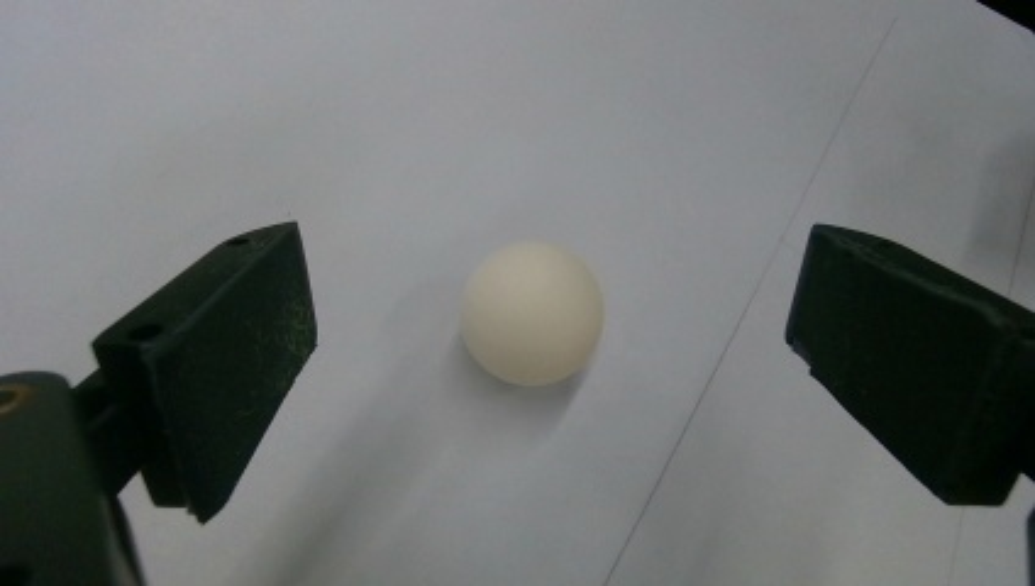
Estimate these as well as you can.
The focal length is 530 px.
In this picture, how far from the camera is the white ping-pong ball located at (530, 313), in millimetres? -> 132 millimetres.
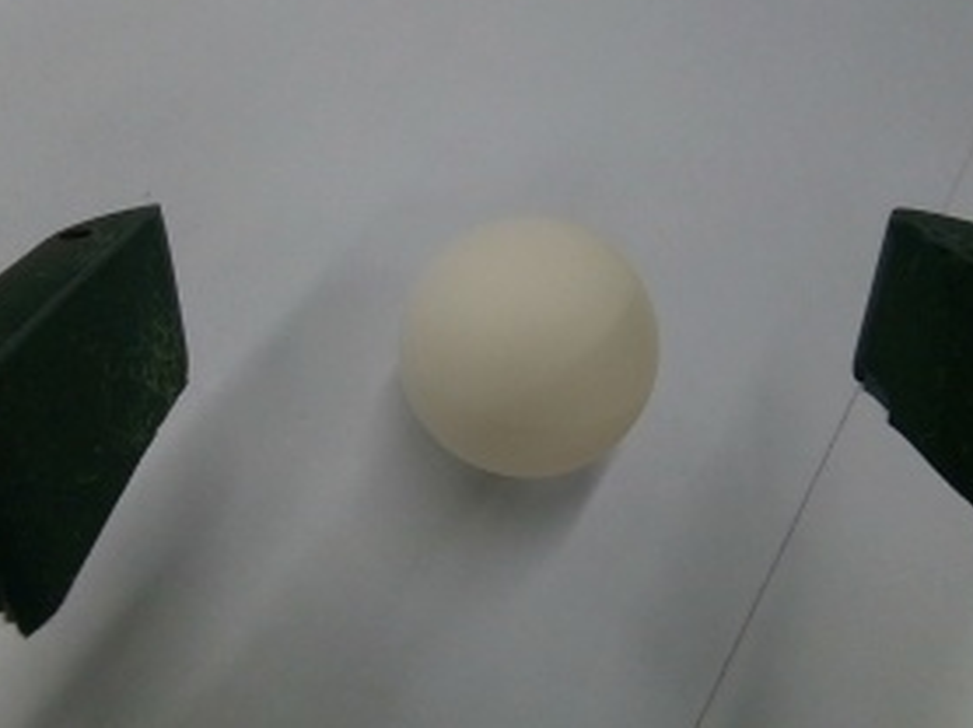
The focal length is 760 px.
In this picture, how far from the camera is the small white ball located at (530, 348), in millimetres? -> 100 millimetres.
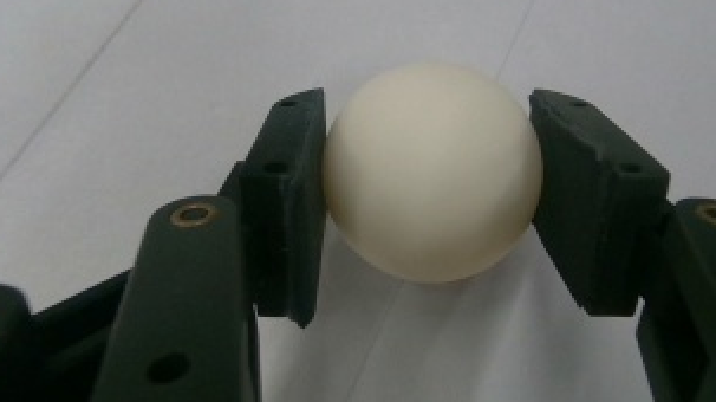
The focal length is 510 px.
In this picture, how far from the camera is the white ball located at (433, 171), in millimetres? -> 72 millimetres.
